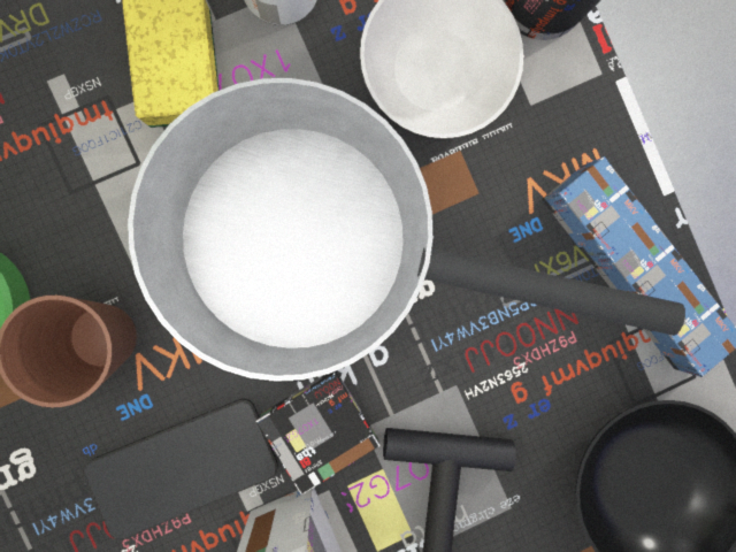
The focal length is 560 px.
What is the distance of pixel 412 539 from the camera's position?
495 millimetres

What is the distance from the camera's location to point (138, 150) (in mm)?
476

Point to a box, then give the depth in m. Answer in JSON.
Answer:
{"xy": [317, 431], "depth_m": 0.464}

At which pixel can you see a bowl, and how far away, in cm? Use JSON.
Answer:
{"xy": [442, 63], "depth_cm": 48.8}

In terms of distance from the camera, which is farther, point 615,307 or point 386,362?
point 386,362

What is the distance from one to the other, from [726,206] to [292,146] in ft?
3.99

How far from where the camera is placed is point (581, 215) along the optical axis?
461 millimetres

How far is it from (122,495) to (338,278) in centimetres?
25.7

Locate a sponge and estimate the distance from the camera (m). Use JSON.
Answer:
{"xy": [169, 56], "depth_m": 0.443}

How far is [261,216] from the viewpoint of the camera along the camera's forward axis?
0.48 metres

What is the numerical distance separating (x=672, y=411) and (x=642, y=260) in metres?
0.14

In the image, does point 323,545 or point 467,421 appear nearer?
point 323,545

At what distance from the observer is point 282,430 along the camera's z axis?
18.20 inches

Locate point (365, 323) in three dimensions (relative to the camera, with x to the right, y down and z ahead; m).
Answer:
(-0.002, 0.040, 0.474)

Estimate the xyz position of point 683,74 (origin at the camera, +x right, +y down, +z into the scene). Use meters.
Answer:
(0.727, -0.465, 1.290)

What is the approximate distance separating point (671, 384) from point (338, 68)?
41.0 cm

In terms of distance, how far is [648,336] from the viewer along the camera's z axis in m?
0.51

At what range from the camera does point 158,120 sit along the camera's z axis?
0.46 m

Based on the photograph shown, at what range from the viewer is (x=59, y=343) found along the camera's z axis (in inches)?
17.86

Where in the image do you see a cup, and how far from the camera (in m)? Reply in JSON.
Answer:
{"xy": [62, 349], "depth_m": 0.457}

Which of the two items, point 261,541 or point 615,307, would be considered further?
point 261,541
